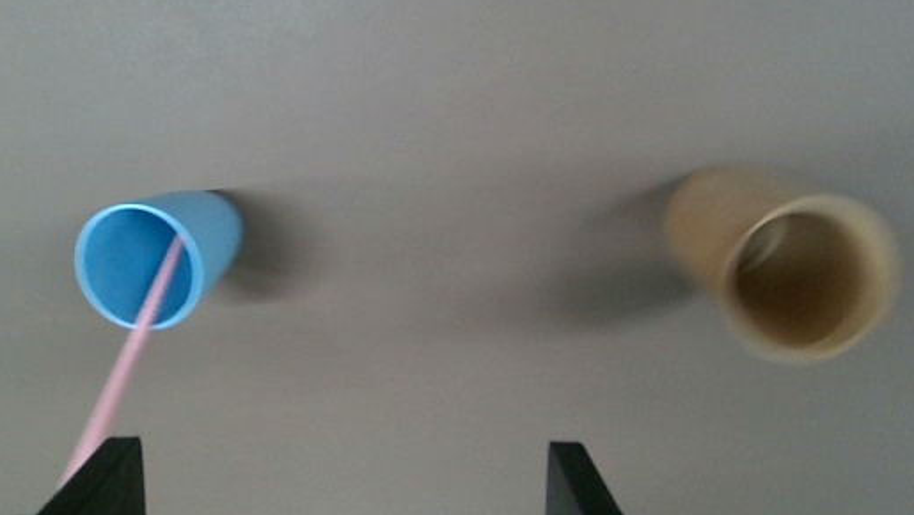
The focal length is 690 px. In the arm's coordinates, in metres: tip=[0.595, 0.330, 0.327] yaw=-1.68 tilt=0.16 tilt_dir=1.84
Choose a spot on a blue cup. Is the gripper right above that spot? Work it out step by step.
Blue cup: pixel (157, 258)
Where the gripper would land: (447, 210)
Offset right in the image ≈ -0.205 m
Offset up in the image ≈ -0.032 m
Image right, in the arm's axes = (cos(yaw), sin(yaw)) = (cos(-1.68), sin(-1.68)) = (-0.109, -0.994)
Image up, in the arm's axes = (-sin(yaw), cos(yaw)) = (0.994, -0.109)
Move = offset right · image right + offset up · image up = -0.205 · (-0.109, -0.994) + (-0.032) · (0.994, -0.109) = (-0.009, 0.207) m
Target = tip + move = (0.595, 0.330) + (-0.009, 0.207) = (0.586, 0.537) m
Length of the move = √((-0.009)² + 0.207²) = 0.207 m
Lined up (within 0.02 m)? 0.207 ≥ 0.02, so no
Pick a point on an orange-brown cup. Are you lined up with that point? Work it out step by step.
Orange-brown cup: pixel (790, 274)
Where the gripper would land: (447, 210)
Offset right in the image ≈ 0.211 m
Offset up in the image ≈ -0.028 m
Image right, in the arm's axes = (cos(yaw), sin(yaw)) = (cos(-1.68), sin(-1.68)) = (-0.109, -0.994)
Image up, in the arm's axes = (-sin(yaw), cos(yaw)) = (0.994, -0.109)
Move = offset right · image right + offset up · image up = 0.211 · (-0.109, -0.994) + (-0.028) · (0.994, -0.109) = (-0.051, -0.207) m
Target = tip + move = (0.595, 0.330) + (-0.051, -0.207) = (0.544, 0.123) m
Length of the move = √((-0.051)² + (-0.207)²) = 0.213 m
Lined up (within 0.02 m)? 0.213 ≥ 0.02, so no
